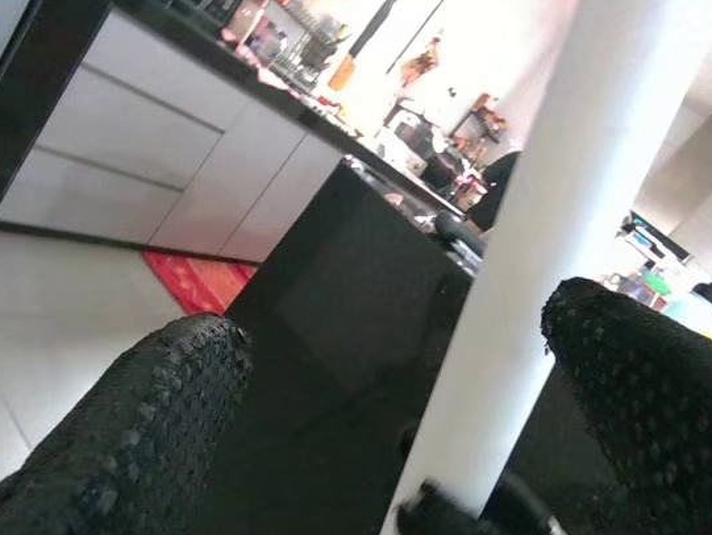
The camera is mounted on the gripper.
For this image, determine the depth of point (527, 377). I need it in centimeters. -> roughly 18.1 cm
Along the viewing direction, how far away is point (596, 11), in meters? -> roughly 0.154 m
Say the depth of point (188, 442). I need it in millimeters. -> roughly 74 mm
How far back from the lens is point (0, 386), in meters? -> roughly 1.062 m
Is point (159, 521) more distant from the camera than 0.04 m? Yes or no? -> yes
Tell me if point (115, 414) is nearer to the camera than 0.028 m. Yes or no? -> no
